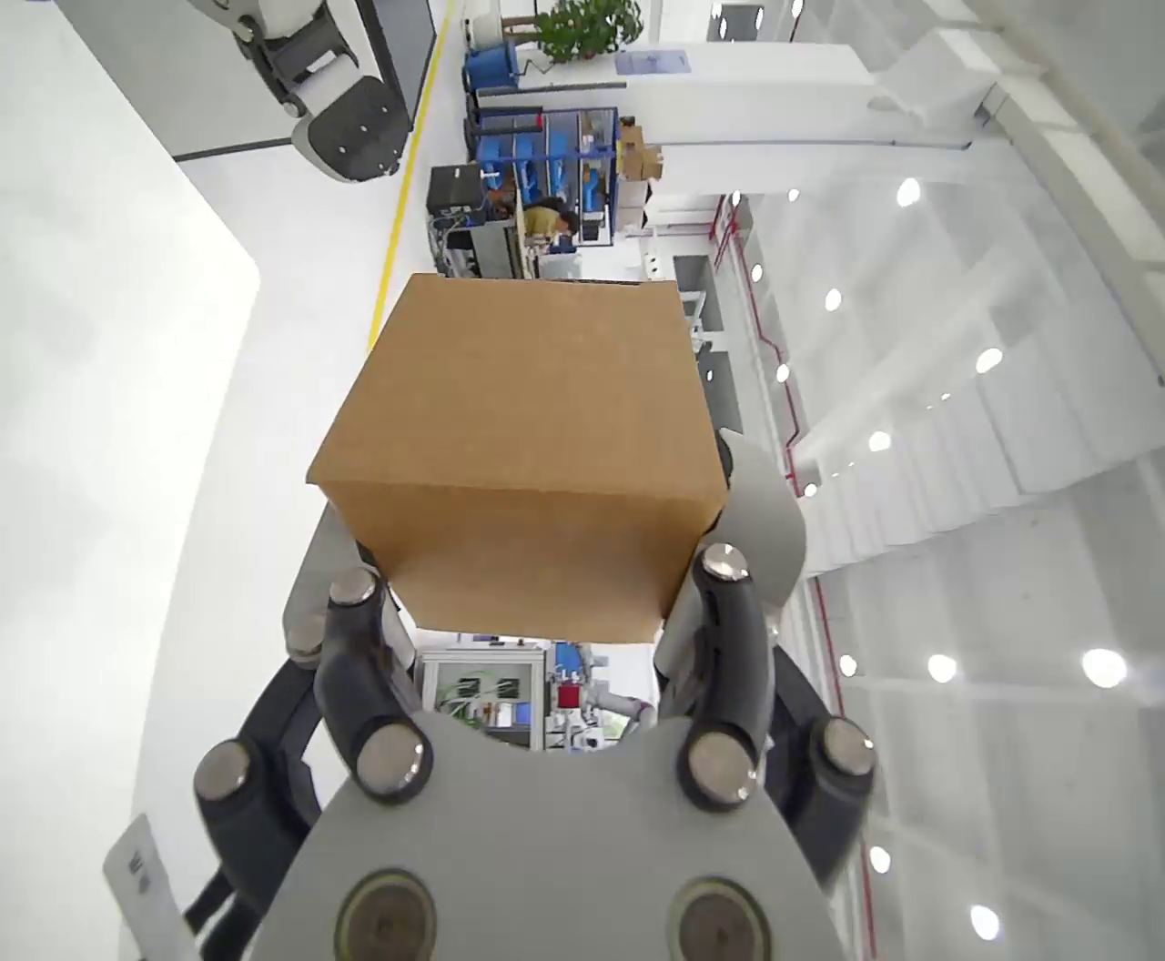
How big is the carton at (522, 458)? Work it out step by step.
True size ≈ 7.7 cm
Edge pixels: (318, 451), (720, 466)
Size in pixels = √((720 − 318)² + (466 − 451)²) = 402 px
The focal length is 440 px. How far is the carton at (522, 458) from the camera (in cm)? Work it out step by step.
Depth = focal length × true size ÷ size in pixels = 440 × 7.7 ÷ 402 = 8.4 cm
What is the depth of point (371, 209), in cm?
263.7
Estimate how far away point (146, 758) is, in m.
1.069
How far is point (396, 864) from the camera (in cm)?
4.8
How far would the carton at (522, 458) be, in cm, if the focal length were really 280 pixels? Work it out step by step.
Depth = focal length × true size ÷ size in pixels = 280 × 7.7 ÷ 402 = 5.4 cm
